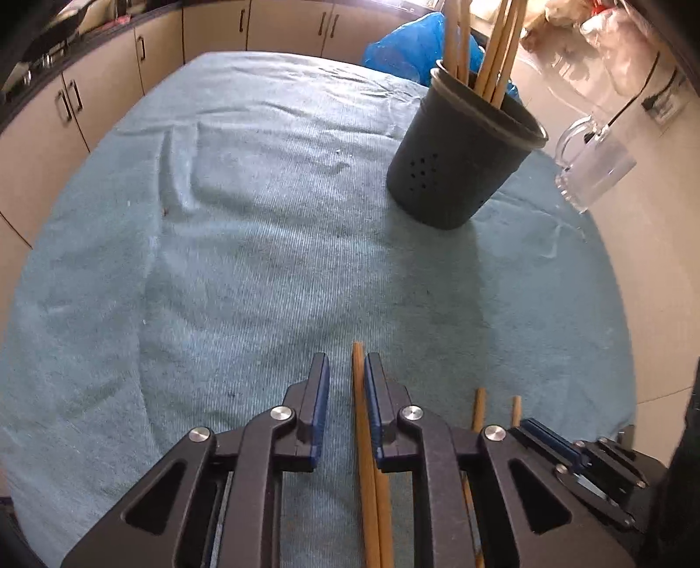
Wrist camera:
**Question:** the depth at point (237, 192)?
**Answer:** About 15.5 cm

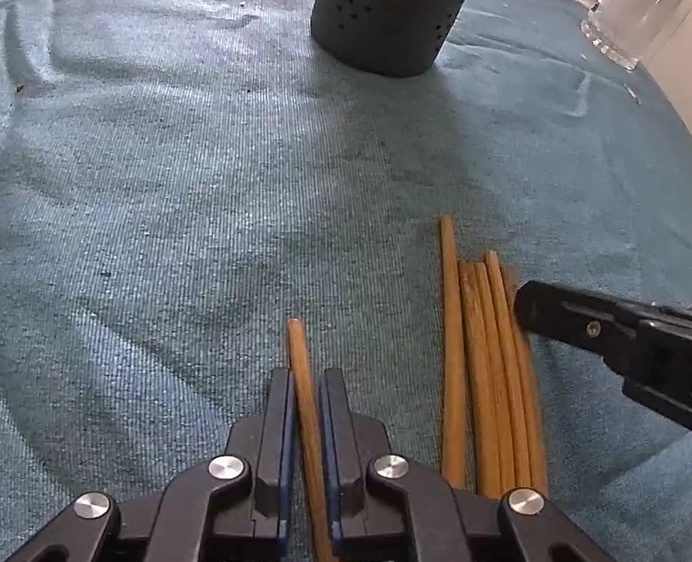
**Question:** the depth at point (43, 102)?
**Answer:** About 14.6 cm

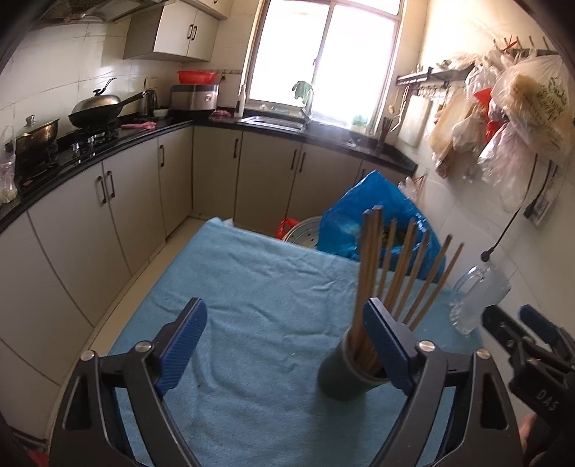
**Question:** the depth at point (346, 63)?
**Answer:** About 130.4 cm

